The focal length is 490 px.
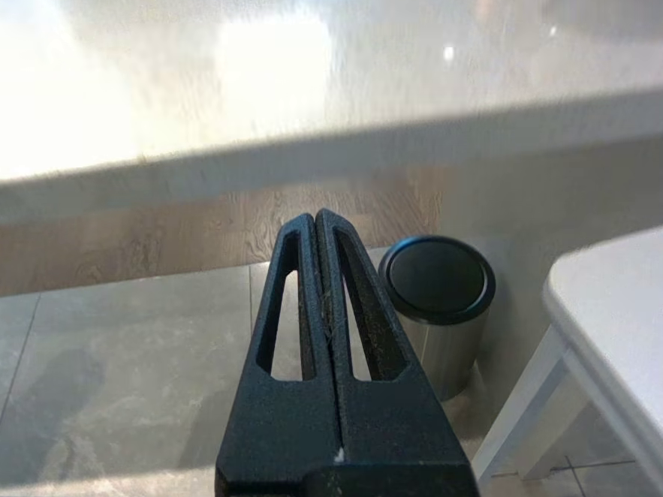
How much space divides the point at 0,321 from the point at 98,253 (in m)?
0.30

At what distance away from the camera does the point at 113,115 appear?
0.33 m

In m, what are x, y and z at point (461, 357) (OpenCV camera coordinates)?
(0.234, 0.200, 0.907)

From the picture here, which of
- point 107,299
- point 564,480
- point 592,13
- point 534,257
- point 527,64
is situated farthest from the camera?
point 107,299

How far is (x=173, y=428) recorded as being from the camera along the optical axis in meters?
0.98

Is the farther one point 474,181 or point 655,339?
point 474,181

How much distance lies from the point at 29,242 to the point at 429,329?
1192mm

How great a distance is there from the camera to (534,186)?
738 millimetres

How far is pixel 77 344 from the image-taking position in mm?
1111

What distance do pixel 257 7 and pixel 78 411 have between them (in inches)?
37.40

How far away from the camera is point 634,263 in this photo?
37.1cm

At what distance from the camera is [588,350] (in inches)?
12.74

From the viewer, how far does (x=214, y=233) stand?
133.4 centimetres

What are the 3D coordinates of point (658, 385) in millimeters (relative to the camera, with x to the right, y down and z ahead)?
(192, 81, 304)

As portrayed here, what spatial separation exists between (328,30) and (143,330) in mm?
940

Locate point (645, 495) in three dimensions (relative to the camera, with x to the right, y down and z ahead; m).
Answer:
(0.560, 0.446, 0.921)

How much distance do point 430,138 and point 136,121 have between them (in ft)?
0.67

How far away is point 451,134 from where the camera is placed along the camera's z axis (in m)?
0.32

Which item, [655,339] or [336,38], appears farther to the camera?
[336,38]

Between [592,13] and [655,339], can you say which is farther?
[592,13]

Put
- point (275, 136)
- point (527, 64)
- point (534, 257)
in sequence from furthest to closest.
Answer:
point (534, 257), point (527, 64), point (275, 136)

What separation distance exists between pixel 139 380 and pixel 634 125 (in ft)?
3.38

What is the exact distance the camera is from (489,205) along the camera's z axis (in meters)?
0.92
